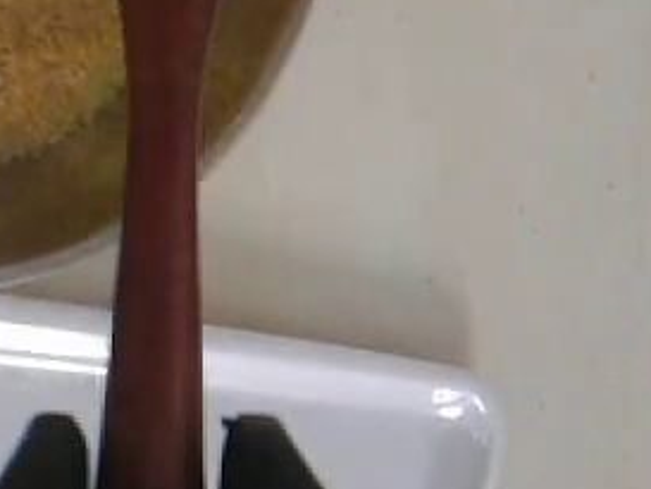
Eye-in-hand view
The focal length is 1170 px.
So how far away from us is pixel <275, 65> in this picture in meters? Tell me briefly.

Approximately 0.206 m.

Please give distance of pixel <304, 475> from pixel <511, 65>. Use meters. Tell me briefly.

About 0.269 m, straight-line.

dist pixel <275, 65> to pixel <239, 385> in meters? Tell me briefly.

The distance is about 0.124 m.

